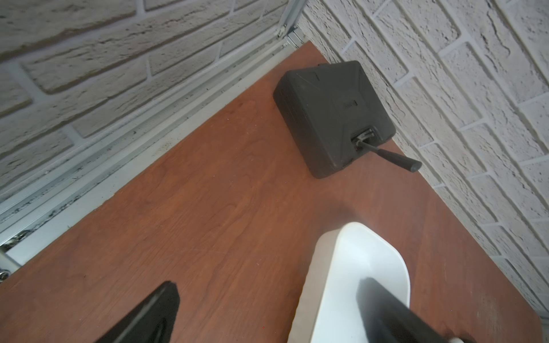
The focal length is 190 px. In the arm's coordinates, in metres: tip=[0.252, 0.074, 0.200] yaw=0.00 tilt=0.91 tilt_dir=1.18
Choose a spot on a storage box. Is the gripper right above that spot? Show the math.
Storage box: pixel (327, 252)
Where the gripper would land: (207, 263)
Gap right in the picture ≈ 0.160 m
Gap up in the picture ≈ 0.013 m
Picture right, in the arm's axes = (cos(yaw), sin(yaw)) = (cos(0.00), sin(0.00)) = (1.000, 0.000)
Picture up, in the arm's axes = (-sin(yaw), cos(yaw)) = (0.000, 1.000)
Move = gap right × picture right + gap up × picture up = 0.160 × (1.000, 0.000) + 0.013 × (0.000, 1.000) = (0.160, 0.013) m
Goal = tip + move = (0.252, 0.074) + (0.160, 0.013) = (0.412, 0.087) m
Distance to move = √(0.160² + 0.013²) = 0.161 m
Lined up (within 0.02 m)? 0.161 ≥ 0.02, so no
